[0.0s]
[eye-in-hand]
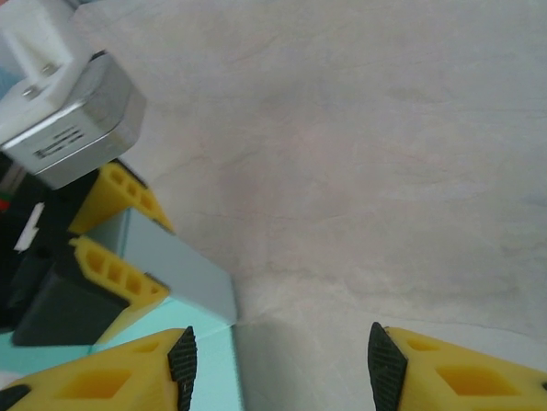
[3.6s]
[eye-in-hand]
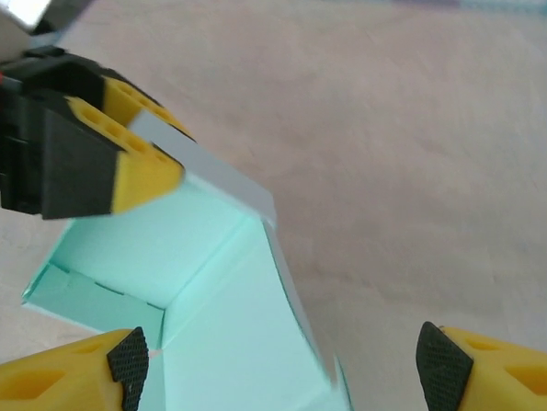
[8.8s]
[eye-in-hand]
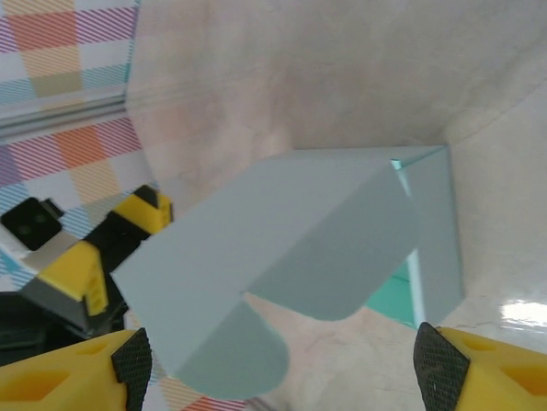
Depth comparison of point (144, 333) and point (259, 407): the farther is point (259, 407).
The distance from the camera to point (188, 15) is 40.7cm.
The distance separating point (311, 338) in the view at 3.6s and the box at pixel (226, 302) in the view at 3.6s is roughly 7.8cm.
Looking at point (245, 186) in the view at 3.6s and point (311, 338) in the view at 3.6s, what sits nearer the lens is point (311, 338) in the view at 3.6s.
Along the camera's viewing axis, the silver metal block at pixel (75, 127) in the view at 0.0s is 12.3cm out.
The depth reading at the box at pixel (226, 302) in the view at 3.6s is 23.7cm.
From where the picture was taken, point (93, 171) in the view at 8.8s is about 84.0cm away.
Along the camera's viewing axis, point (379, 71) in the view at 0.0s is 29.5cm out.
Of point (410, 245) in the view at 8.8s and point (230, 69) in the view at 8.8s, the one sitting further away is point (230, 69) in the view at 8.8s.
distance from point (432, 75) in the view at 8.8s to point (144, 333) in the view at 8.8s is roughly 18.7cm
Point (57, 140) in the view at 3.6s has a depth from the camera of 16.0cm.
